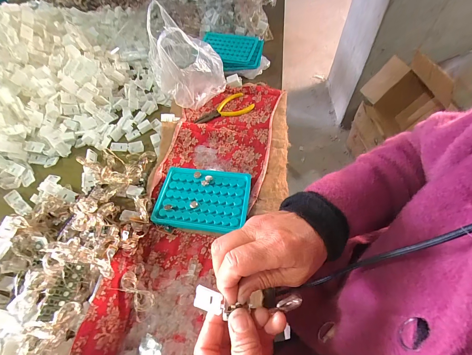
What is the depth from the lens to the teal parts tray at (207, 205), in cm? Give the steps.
Opposite edges: (158, 195), (248, 206)
Physical span parallel to the image plane ≈ 13.7 cm
Span in pixels = sqrt((248 - 158)^2 + (206 - 195)^2) = 91 px
Focal length ≈ 240 px
Depth = focal length * physical span / span in pixels = 240 * 13.7 / 91 = 36.1 cm
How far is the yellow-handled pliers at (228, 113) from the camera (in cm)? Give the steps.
Opposite edges: (196, 123), (252, 103)
Physical span parallel to the image plane ≈ 12.0 cm
Span in pixels = sqrt((252 - 196)^2 + (123 - 103)^2) = 59 px
Depth = focal length * physical span / span in pixels = 240 * 12.0 / 59 = 48.8 cm
